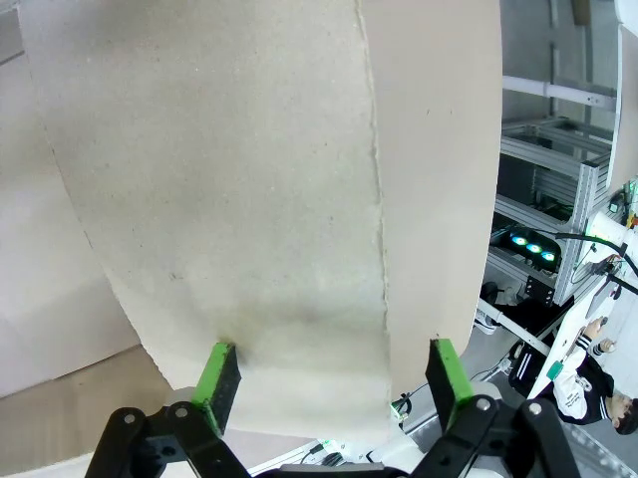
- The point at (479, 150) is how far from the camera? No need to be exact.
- around 37 cm
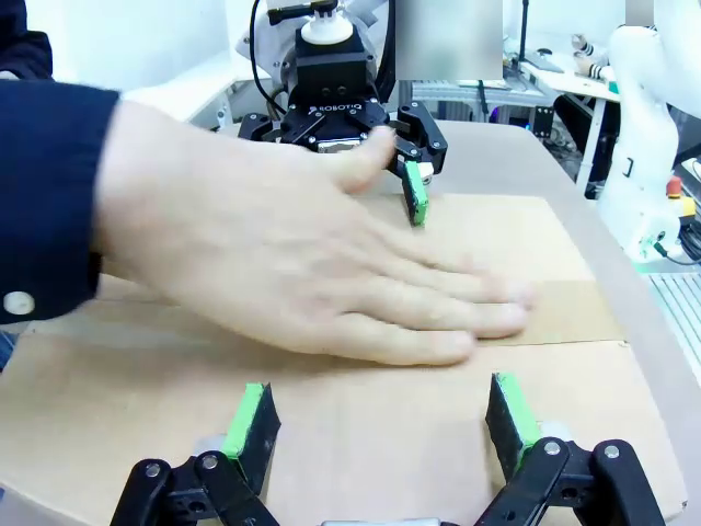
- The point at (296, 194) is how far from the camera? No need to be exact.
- around 15 cm
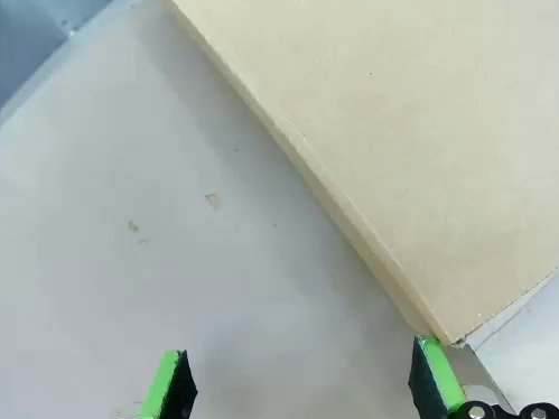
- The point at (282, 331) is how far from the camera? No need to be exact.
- around 24 cm
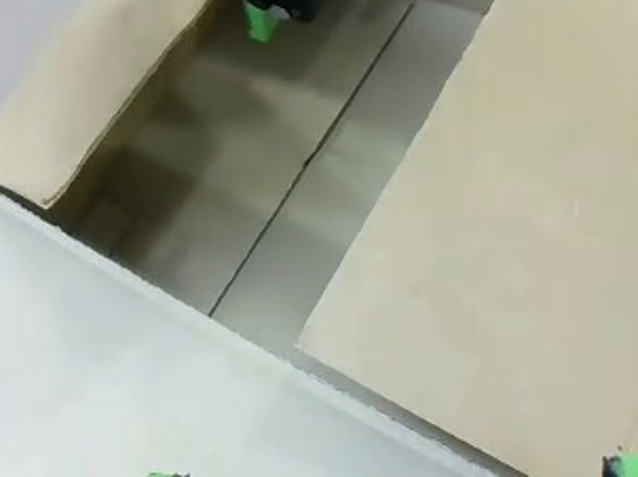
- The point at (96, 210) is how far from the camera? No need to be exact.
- around 47 cm
